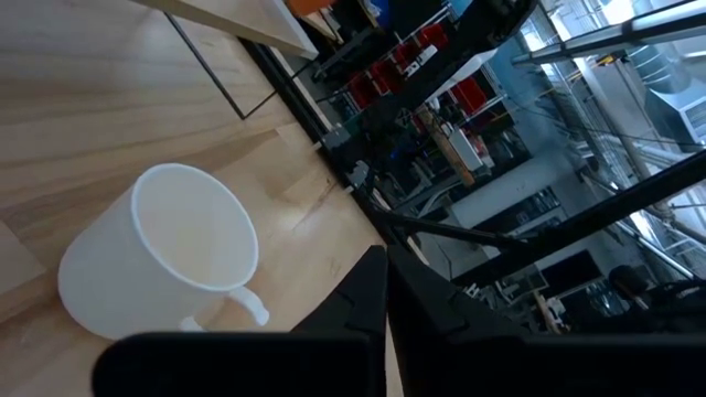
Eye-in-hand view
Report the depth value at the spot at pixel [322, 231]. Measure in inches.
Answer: About 21.6 in
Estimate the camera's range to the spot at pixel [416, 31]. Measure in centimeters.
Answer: About 372.6 cm
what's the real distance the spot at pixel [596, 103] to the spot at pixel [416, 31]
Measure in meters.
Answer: About 2.042 m
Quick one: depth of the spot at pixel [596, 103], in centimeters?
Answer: About 373.1 cm
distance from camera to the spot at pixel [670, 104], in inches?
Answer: About 117.4 in
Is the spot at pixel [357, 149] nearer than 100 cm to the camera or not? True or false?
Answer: True
